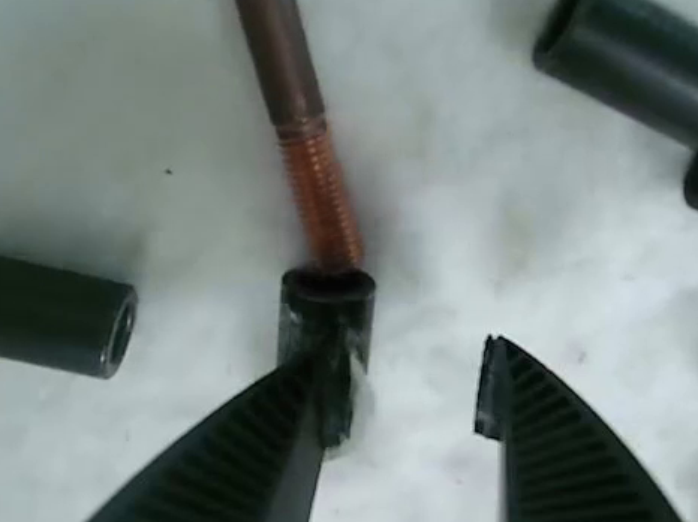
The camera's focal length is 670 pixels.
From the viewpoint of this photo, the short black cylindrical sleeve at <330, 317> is 0.118 meters away.
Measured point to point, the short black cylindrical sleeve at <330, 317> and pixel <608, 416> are 0.065 meters apart.
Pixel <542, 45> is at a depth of 0.112 meters.
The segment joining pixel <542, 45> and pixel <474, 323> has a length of 0.053 meters.
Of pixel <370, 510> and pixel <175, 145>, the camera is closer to pixel <175, 145>.
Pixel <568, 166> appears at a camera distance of 0.123 meters.
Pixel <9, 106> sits 0.120 meters from the camera.
